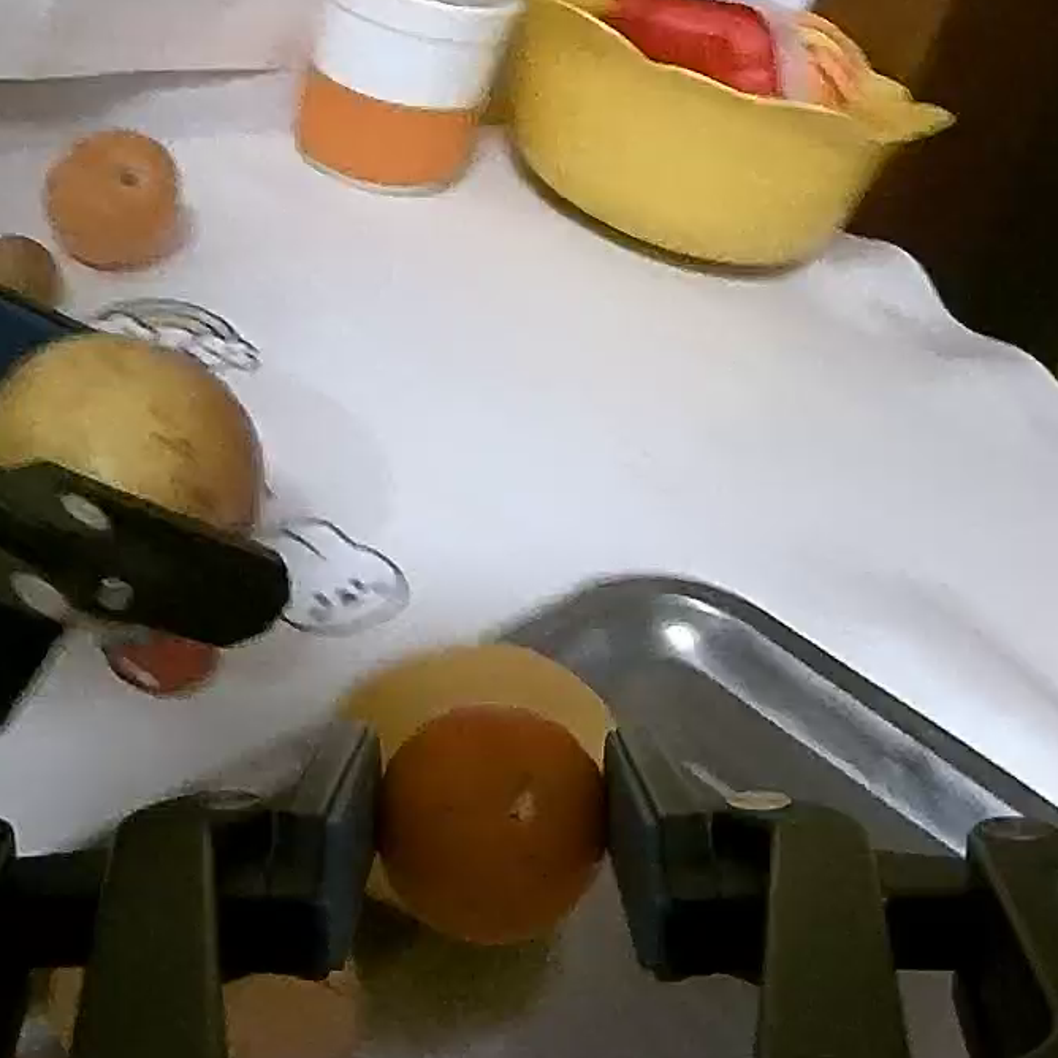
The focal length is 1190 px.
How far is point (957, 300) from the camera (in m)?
0.808
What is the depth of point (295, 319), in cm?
40.1
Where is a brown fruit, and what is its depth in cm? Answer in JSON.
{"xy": [491, 803], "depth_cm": 13.3}
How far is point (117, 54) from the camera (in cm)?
43.5
